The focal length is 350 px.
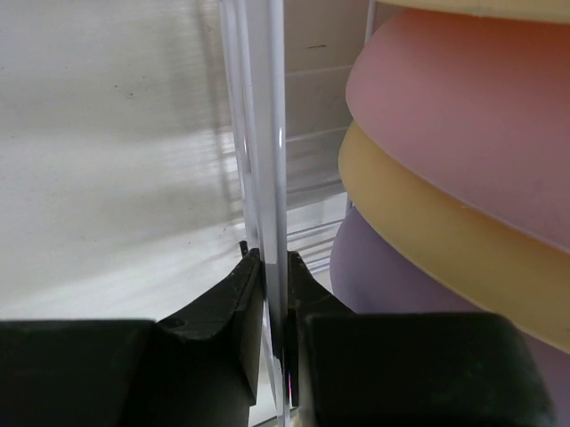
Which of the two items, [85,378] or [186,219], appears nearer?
[85,378]

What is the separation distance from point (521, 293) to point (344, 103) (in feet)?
0.453

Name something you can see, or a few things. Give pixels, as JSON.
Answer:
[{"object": "rack wire", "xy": [267, 133]}]

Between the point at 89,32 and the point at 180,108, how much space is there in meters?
0.043

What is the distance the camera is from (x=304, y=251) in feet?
0.850

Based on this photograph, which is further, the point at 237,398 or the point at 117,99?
the point at 117,99

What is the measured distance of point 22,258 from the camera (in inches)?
6.79

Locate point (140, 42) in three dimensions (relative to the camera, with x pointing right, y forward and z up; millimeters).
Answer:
(-58, 136, 69)

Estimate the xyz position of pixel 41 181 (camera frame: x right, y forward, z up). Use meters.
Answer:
(-0.110, 0.154, 0.017)

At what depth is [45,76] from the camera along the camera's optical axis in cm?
13.1

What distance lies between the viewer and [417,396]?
0.096 feet

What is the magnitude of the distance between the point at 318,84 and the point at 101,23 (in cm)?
9.8

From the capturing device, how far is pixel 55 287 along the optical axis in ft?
0.626

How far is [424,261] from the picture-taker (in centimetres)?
9.7

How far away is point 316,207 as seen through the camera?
23.5 centimetres

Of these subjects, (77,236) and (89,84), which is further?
(77,236)

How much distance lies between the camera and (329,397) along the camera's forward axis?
3.0 cm

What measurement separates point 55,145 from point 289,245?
0.499ft
